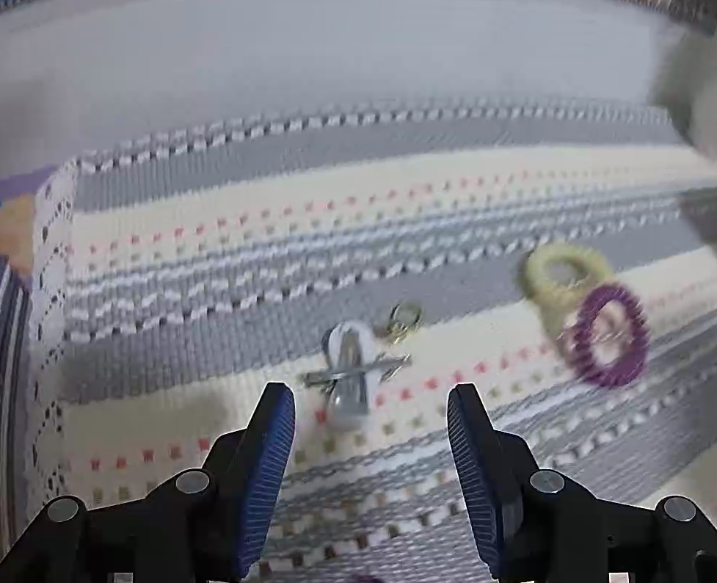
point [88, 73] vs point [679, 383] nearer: point [679, 383]
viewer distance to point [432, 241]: 26 cm
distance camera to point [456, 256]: 25 cm
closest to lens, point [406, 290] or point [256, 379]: point [256, 379]
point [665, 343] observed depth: 22 cm
